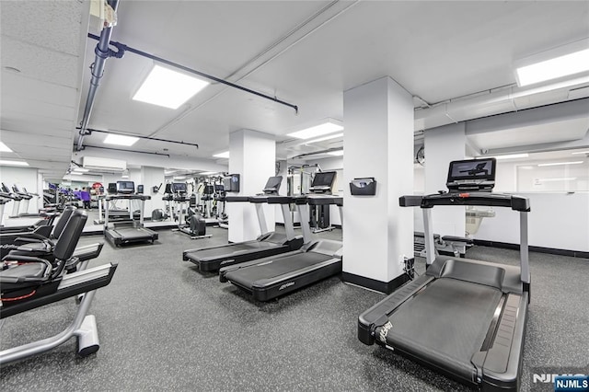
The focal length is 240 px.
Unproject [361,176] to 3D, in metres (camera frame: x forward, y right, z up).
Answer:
(3.24, 0.91, 0.27)

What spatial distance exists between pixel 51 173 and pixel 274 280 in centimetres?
1350

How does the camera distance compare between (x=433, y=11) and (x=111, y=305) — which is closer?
(x=433, y=11)

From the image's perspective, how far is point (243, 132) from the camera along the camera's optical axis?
559cm

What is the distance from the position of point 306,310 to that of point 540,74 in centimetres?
398

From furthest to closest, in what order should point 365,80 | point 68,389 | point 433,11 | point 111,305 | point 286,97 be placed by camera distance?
1. point 286,97
2. point 365,80
3. point 111,305
4. point 433,11
5. point 68,389

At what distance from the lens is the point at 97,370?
163cm

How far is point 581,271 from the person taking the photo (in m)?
3.74

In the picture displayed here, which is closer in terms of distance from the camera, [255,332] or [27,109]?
[255,332]

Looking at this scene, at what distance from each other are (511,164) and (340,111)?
26.6 ft

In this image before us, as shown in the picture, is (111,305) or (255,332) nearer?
(255,332)

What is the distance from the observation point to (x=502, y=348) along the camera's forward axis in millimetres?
1484

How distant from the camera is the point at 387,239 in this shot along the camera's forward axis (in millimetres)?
2982

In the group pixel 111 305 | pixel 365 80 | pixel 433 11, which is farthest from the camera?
pixel 365 80

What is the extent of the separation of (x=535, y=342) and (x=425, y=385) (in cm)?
120

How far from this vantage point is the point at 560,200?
479cm

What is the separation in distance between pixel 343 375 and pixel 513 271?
7.54 ft

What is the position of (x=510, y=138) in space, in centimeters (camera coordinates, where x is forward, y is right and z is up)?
(539, 492, 131)

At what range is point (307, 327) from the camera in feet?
7.18

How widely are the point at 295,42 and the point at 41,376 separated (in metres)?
3.37

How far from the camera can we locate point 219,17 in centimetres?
210

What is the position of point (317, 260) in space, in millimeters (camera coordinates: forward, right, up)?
(3547, 352, -974)

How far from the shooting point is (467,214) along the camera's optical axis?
521 cm
